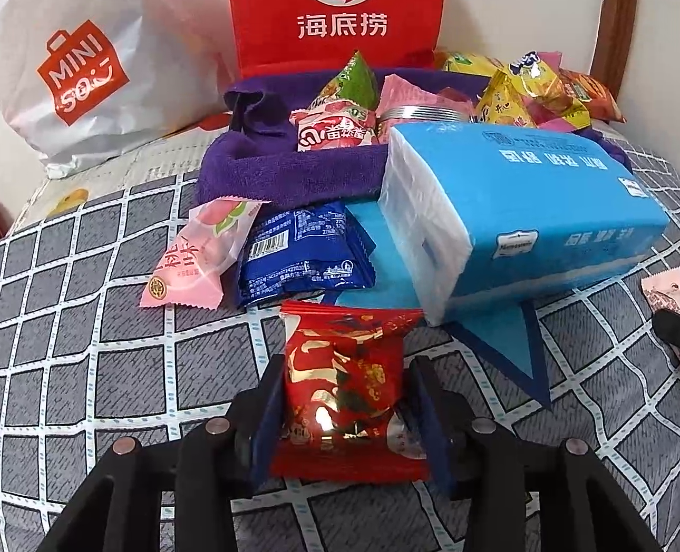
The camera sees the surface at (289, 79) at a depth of 288 millimeters.
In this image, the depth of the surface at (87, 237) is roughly 171 millimeters.
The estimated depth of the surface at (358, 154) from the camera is 160 millimeters.
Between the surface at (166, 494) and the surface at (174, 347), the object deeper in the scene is the surface at (174, 347).
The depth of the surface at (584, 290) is 145 millimeters.
